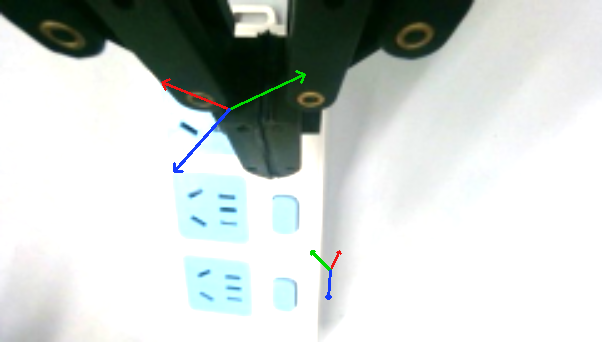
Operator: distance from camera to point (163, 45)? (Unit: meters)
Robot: 0.055 m
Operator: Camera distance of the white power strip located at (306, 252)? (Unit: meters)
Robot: 0.143 m
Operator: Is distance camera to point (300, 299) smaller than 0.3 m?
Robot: yes
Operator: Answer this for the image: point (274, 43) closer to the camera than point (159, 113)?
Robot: yes
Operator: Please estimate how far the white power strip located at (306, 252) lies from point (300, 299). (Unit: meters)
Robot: 0.027 m
